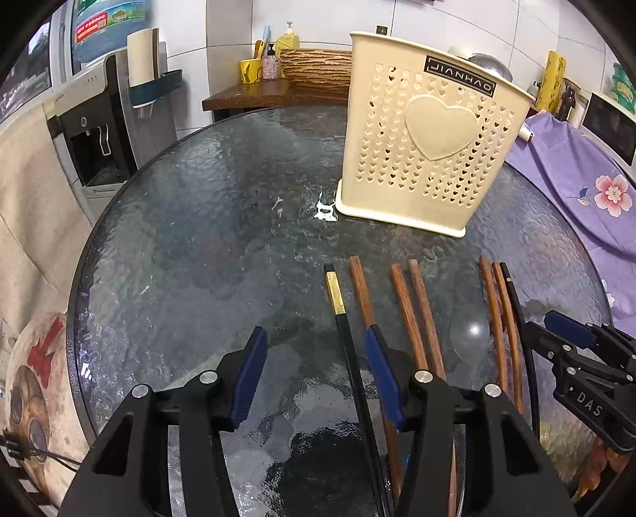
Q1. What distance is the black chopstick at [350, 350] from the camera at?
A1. Around 0.138 m

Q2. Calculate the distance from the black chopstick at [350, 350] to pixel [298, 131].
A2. Around 0.349 m

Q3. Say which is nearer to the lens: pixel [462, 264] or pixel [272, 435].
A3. Pixel [272, 435]

